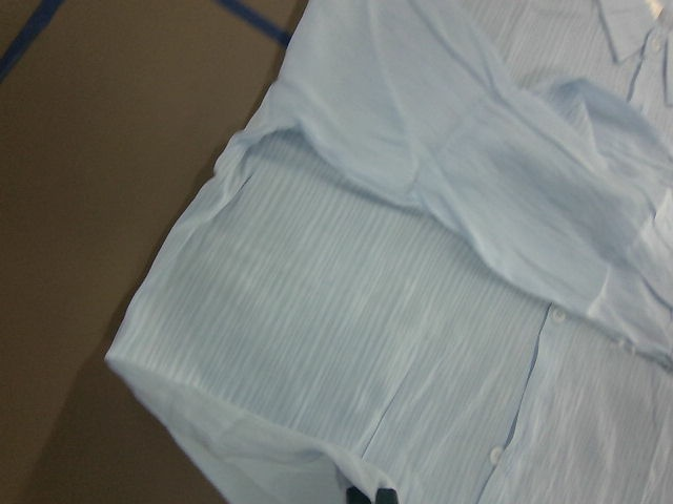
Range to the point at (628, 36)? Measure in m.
0.422 meters from the camera.
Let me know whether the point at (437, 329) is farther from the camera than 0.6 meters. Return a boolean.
False
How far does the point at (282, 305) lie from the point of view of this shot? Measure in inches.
Its depth is about 12.1 inches.
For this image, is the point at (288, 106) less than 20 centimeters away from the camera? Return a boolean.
False
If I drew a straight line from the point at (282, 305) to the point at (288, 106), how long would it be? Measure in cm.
Looks like 12.9 centimeters.
